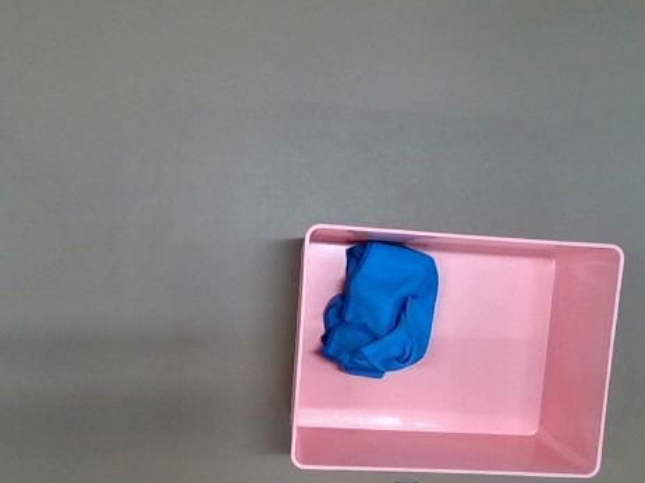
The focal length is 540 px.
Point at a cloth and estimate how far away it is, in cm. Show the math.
Pixel: (381, 320)
Endpoints: (368, 377), (391, 243)
Span in the image = sqrt((391 - 368)^2 + (377 - 243)^2) = 136 px
Real span ≈ 14.9 cm
Depth = focal length * real span / span in the image = 540 * 14.9 / 136 = 59.2 cm
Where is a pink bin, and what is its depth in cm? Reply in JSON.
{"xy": [504, 397], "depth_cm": 64.7}
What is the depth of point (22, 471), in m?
0.623
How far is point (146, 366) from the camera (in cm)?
62.0
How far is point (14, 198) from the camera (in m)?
0.595
